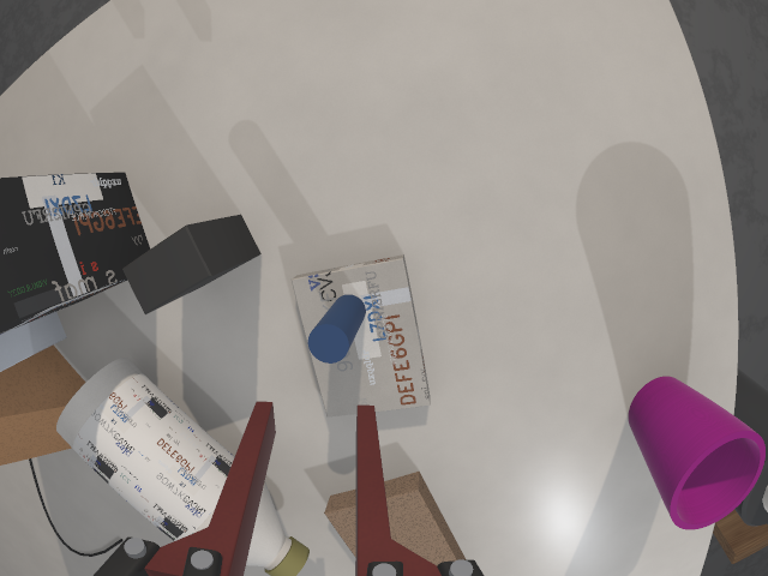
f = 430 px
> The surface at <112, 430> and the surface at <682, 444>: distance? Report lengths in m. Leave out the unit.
0.28
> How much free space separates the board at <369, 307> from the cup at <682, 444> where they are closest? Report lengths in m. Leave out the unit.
0.12
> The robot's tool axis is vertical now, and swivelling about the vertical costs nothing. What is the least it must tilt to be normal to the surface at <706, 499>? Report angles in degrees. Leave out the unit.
85
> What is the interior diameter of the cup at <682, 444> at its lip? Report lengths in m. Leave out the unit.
0.05
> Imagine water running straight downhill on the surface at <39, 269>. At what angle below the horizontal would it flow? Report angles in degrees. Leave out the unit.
90
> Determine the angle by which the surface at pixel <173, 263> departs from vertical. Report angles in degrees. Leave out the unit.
90
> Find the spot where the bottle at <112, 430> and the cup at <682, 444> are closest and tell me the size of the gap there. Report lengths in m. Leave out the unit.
0.20
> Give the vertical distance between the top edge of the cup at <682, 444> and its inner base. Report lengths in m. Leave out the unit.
0.07
